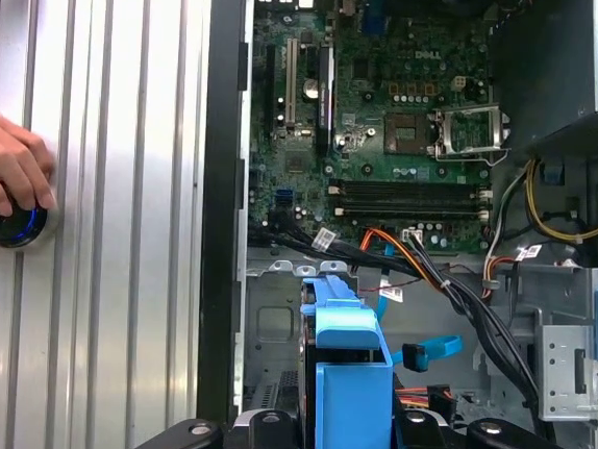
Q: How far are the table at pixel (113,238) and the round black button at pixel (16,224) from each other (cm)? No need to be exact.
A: About 8 centimetres
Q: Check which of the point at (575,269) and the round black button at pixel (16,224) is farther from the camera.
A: The round black button at pixel (16,224)
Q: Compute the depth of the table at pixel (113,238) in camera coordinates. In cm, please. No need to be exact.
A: About 43 centimetres
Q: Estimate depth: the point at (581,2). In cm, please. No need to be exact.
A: About 29 centimetres
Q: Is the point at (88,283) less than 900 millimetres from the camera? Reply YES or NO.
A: YES
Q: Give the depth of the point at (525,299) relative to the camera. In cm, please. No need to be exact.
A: About 34 centimetres
